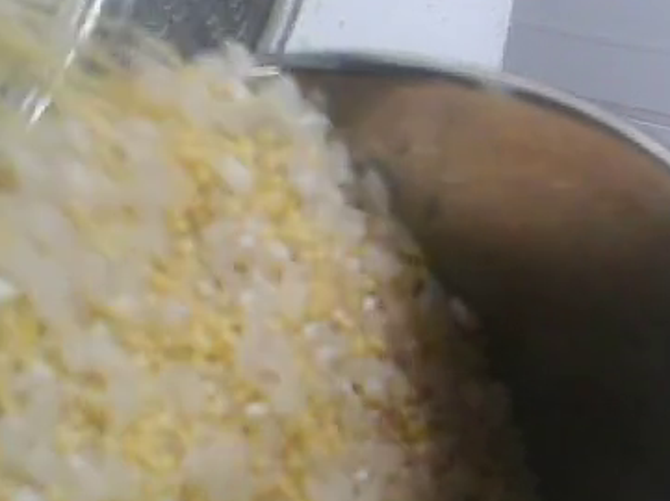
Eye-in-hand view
- The spot at (529,25) is how far from the camera?
1: 43.2 centimetres
2: 21.2 centimetres
3: 88.1 centimetres
- 3
- Which object lies further away from the lens, the spot at (318,17) or the spot at (418,41)?
1: the spot at (318,17)
2: the spot at (418,41)
- 2
- Checking: how far is the spot at (609,104) from my camera right now?
1: 54.2 centimetres
2: 86.1 centimetres
3: 137.0 centimetres
- 2
- Can you tell how far the spot at (579,38) is from the camera?
1: 42.9 centimetres
2: 21.4 centimetres
3: 86.0 centimetres
- 3
- distance the spot at (529,25) and the spot at (609,104)
1: 18.1 centimetres
2: 29.8 centimetres
3: 10.9 centimetres
- 3
- For the log: distance between the spot at (579,38) and the spot at (418,41)?
1: 78.1 centimetres
2: 53.7 centimetres
3: 25.3 centimetres
4: 36.9 centimetres
- 2
- How far away from the viewer does the spot at (520,38) sit?
1: 50.2 centimetres
2: 89.0 centimetres
3: 157.6 centimetres
- 2
